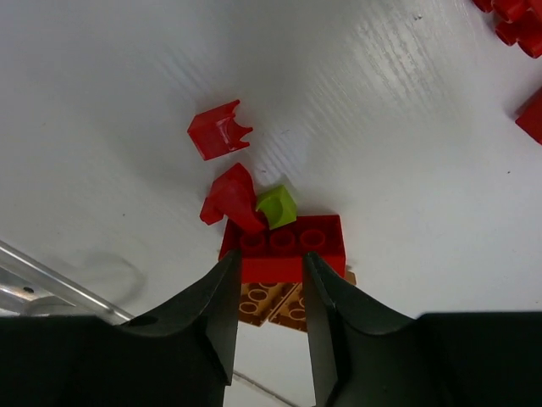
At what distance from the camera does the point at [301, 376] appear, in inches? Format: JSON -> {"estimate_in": 12.3}
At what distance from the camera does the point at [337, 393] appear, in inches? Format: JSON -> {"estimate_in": 2.9}
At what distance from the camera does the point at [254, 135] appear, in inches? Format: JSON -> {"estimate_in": 6.1}
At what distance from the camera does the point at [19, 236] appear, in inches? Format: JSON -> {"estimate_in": 8.1}
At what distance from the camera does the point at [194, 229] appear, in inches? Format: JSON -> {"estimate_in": 7.7}
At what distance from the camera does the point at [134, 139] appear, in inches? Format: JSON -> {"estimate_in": 6.3}
